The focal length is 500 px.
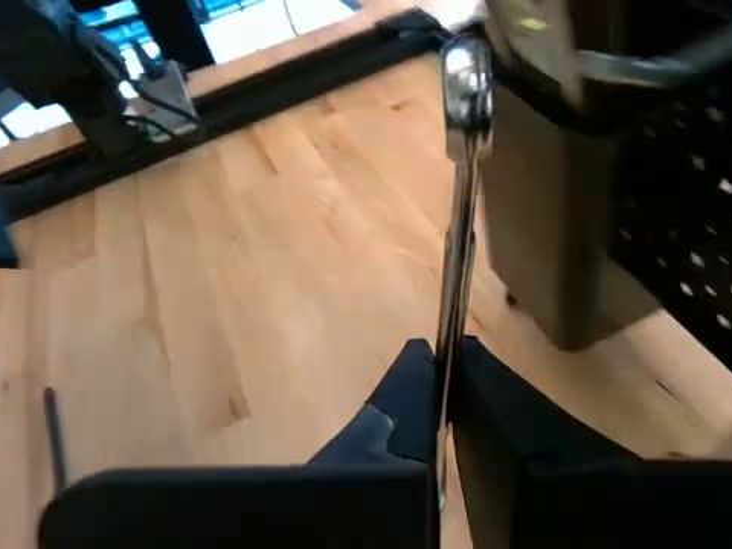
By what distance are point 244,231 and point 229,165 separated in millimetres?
109

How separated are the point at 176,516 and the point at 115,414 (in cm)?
34.6

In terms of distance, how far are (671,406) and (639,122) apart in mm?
189

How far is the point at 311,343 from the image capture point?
338 millimetres

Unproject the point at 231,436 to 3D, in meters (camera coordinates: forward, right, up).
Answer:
(0.306, -0.082, -0.099)

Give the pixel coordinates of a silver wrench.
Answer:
[456, 229]

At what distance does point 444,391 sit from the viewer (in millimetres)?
88

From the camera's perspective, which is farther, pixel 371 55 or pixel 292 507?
pixel 371 55

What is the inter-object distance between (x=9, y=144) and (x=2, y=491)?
1.589 feet

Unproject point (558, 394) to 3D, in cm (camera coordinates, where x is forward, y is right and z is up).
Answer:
(27.5, 11.0, -6.8)

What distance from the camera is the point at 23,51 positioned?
41.6 centimetres

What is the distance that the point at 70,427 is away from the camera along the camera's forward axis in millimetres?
339

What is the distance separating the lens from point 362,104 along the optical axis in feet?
1.733

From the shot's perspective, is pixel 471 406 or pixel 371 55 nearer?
pixel 471 406

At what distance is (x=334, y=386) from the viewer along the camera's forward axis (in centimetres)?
31.2

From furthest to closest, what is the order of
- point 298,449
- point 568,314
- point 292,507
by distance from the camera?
point 298,449, point 568,314, point 292,507

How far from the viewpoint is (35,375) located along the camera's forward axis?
1.233ft

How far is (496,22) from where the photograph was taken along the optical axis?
0.468 ft
